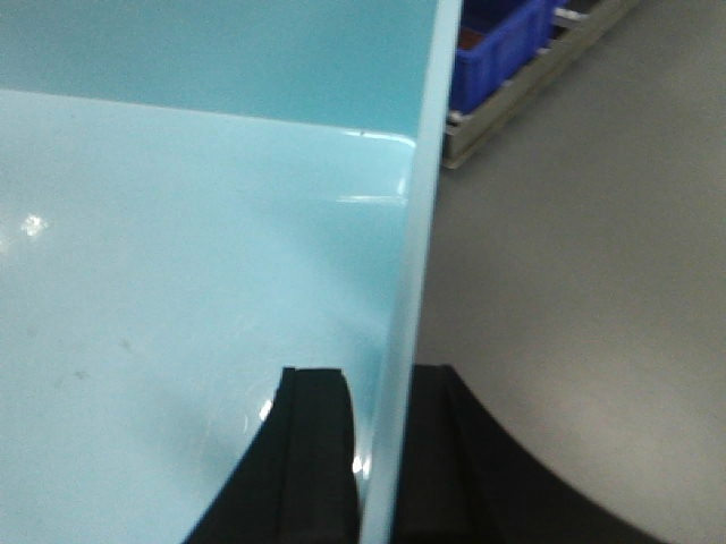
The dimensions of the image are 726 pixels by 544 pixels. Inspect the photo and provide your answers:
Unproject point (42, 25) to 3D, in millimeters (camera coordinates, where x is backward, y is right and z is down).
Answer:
(-261, -148, -106)

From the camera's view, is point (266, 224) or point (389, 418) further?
point (266, 224)

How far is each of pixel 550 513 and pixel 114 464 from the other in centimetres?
16.8

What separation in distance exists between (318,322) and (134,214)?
0.105 meters

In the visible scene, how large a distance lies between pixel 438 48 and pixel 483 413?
0.093 m

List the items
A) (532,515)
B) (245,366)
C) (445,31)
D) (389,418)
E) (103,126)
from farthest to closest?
(103,126), (245,366), (445,31), (389,418), (532,515)

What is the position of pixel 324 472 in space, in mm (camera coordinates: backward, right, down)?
(-83, -6, 32)

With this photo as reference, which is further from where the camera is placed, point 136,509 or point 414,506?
point 136,509

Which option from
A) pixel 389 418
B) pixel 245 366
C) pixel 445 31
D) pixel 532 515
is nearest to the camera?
pixel 532 515

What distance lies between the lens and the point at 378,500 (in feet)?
0.276

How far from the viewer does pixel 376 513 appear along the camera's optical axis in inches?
3.27

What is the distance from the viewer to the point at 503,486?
0.074 meters

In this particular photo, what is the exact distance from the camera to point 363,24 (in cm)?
21.4

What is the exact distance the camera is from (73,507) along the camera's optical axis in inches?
7.32

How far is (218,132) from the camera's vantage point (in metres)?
0.327

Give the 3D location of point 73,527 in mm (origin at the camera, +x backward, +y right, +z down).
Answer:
(-181, -92, 88)

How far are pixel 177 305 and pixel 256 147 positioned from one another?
122 millimetres

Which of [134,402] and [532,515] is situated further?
[134,402]

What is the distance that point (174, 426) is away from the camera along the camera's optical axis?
0.639 ft

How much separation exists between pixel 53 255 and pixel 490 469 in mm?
225

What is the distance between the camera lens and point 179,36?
243mm

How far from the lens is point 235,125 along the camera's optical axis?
33.2cm

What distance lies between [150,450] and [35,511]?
0.133ft
